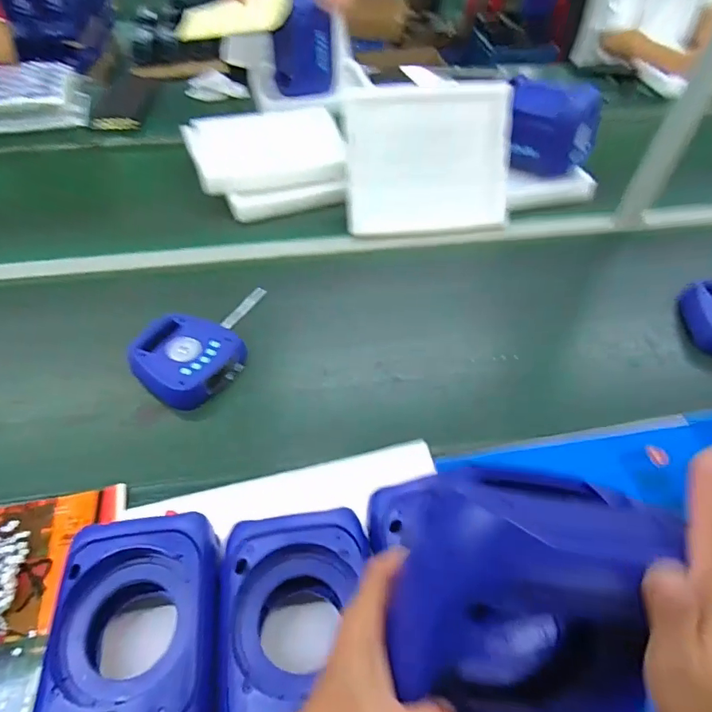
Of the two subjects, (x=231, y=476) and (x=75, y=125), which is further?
(x=75, y=125)

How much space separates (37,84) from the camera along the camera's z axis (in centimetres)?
119.2

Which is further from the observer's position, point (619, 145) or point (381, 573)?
point (619, 145)

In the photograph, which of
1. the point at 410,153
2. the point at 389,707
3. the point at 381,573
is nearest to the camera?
the point at 389,707

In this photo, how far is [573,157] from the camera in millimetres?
1125

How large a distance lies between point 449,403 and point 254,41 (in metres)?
1.144

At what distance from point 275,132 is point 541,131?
0.644 metres

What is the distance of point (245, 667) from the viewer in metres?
0.475

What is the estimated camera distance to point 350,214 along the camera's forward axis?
107.5 cm

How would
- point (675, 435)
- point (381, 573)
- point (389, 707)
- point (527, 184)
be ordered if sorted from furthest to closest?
point (527, 184) > point (675, 435) > point (381, 573) > point (389, 707)

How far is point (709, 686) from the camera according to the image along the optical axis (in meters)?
0.233

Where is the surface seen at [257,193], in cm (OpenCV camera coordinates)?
(-21.5, -35.4, 105.5)

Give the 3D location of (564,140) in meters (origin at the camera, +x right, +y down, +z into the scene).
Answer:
(0.472, -0.489, 1.107)

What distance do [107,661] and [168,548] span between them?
0.153 m

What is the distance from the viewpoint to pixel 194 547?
542mm

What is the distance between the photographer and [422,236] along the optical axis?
1.108m

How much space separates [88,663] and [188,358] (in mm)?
438

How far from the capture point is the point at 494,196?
3.438 ft

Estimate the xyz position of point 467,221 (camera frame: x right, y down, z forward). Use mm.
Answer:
(247, -298, 1080)

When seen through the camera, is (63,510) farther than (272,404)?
No

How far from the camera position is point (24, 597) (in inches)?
22.96

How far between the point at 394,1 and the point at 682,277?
5.867ft

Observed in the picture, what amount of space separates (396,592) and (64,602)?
402 millimetres
